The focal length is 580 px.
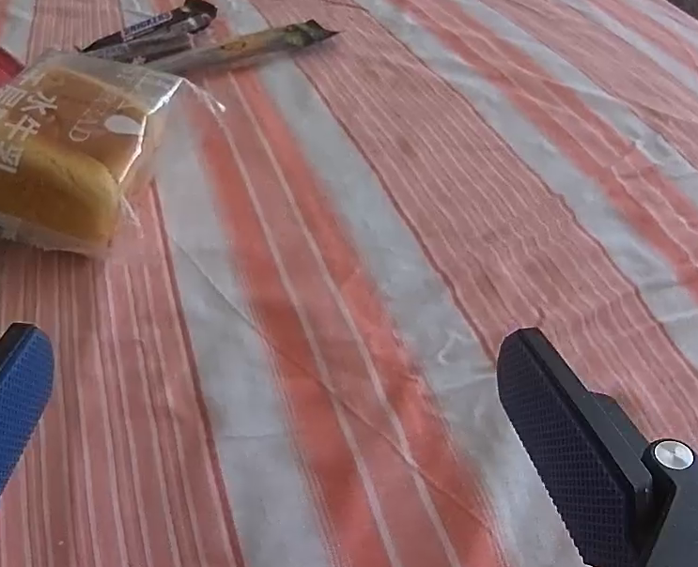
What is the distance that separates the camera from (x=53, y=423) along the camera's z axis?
0.19 metres

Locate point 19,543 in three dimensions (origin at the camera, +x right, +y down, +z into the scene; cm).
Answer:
(-10.6, 9.5, 16.2)

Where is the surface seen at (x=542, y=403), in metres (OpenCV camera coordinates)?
(0.034, 0.022, 0.098)

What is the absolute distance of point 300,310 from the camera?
23.7cm

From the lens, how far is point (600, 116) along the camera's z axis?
0.34m

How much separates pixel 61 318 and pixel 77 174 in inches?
2.52

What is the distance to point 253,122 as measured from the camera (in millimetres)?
320

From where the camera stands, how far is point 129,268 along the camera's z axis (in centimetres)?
24.5

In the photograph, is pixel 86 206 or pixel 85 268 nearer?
pixel 86 206

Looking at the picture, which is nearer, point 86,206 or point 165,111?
point 86,206

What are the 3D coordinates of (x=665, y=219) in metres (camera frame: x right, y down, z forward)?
(0.171, -0.026, 0.278)

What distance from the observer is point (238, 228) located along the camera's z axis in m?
0.27

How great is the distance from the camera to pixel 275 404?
20.9cm

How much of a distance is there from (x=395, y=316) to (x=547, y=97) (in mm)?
206

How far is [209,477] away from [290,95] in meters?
0.24

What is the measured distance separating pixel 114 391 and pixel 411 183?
6.82 inches

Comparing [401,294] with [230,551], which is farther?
[401,294]

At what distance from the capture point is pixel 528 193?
28.9 cm

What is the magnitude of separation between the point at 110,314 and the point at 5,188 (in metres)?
0.07

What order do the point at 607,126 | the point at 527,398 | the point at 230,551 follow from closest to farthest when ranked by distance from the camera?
the point at 527,398 → the point at 230,551 → the point at 607,126

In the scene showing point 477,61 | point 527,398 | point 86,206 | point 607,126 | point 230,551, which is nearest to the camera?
point 527,398

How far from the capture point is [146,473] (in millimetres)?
186

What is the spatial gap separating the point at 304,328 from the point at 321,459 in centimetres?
5.7
